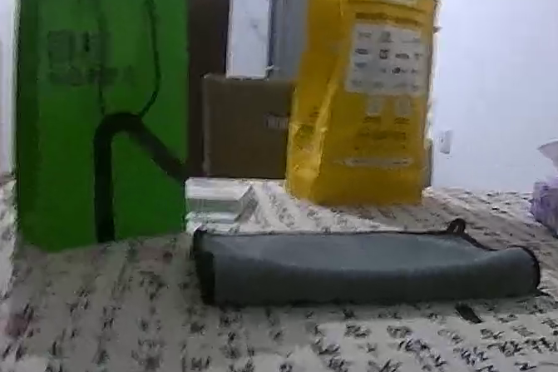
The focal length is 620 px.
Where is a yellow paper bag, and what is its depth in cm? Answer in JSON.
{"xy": [366, 66], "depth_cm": 80.0}
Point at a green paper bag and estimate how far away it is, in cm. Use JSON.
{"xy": [103, 47], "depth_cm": 56.6}
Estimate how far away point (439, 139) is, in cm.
239.3
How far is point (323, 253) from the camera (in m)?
0.567
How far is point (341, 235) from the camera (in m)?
0.649
